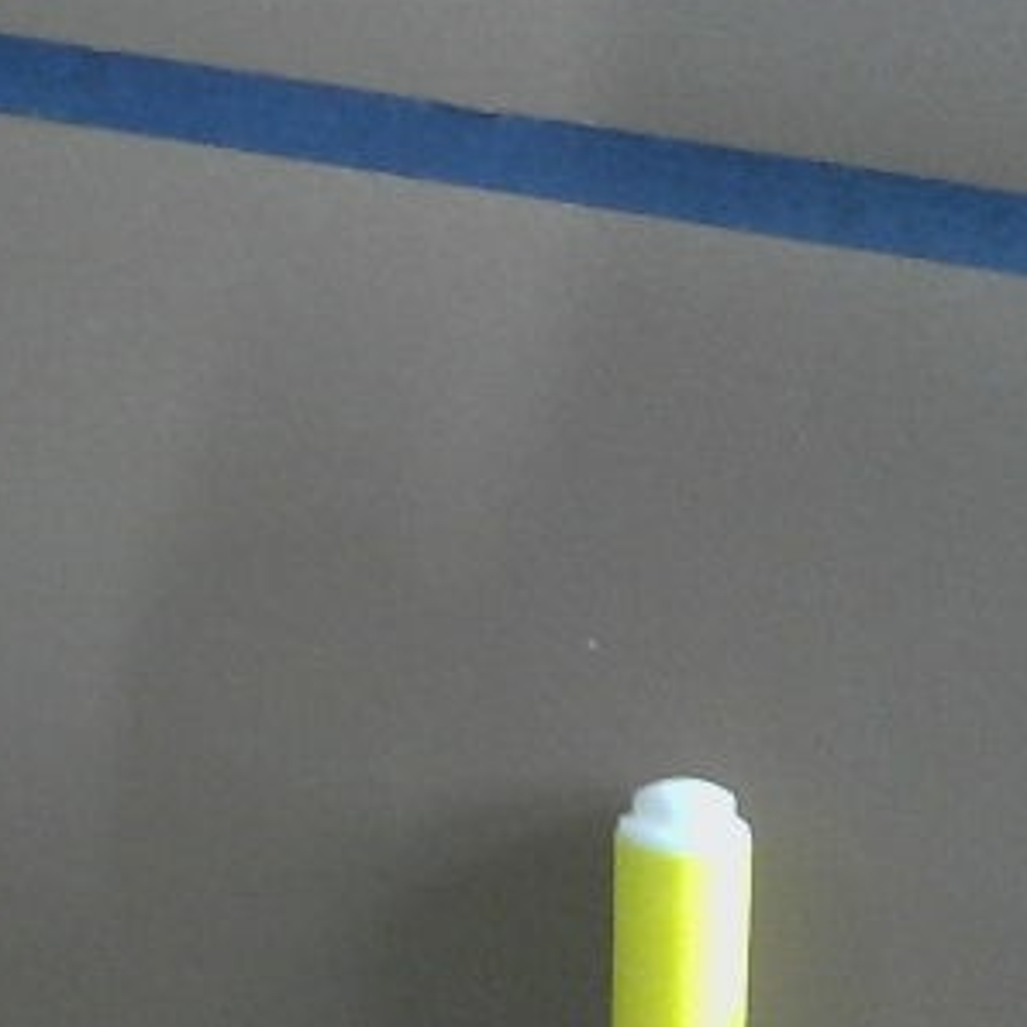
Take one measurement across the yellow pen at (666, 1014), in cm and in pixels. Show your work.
Actual span: about 1.5 cm
Edge pixels: (615, 1014), (742, 1016)
Span in the image = sqrt((742 - 615)^2 + (1016 - 1014)^2) = 127 px
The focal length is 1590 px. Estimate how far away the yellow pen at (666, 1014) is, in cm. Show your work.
Depth = focal length * actual span / span in the image = 1590 * 1.5 / 127 = 18.8 cm
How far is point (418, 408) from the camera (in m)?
0.201
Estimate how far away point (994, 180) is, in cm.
20.0
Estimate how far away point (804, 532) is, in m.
0.199
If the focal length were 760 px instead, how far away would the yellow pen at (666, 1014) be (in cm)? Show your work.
Depth = focal length * actual span / span in the image = 760 * 1.5 / 127 = 9.0 cm
